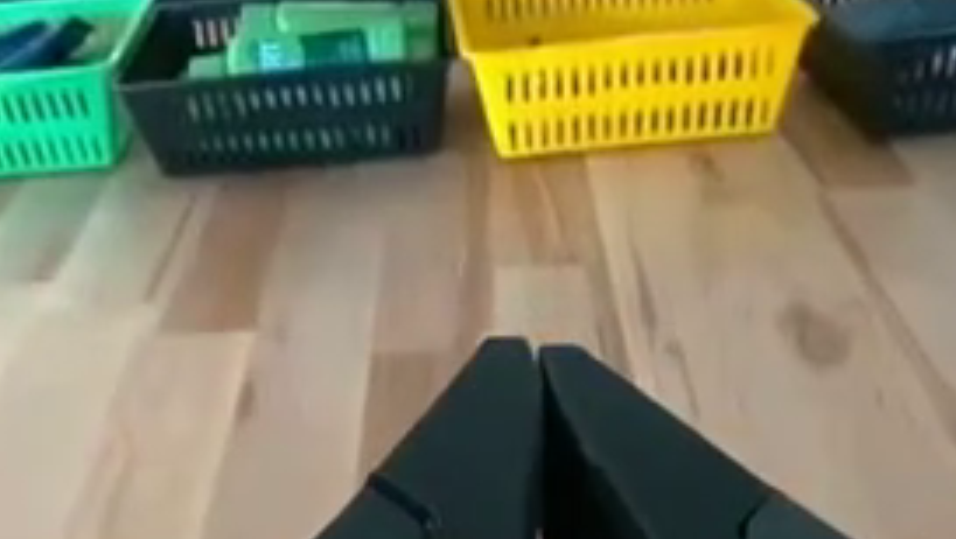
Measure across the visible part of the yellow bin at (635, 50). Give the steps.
Physical size ≈ 14.4 cm
Edges: (473, 66), (807, 33)
Size in pixels = sqrt((807 - 473)^2 + (66 - 33)^2) = 336 px
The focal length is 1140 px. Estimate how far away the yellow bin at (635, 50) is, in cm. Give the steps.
Depth = focal length * physical size / size in pixels = 1140 * 14.4 / 336 = 48.9 cm
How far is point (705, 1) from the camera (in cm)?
57.9
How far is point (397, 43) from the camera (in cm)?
49.8
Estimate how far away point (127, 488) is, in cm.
35.1
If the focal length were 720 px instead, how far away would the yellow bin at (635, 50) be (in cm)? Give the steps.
Depth = focal length * physical size / size in pixels = 720 * 14.4 / 336 = 30.9 cm
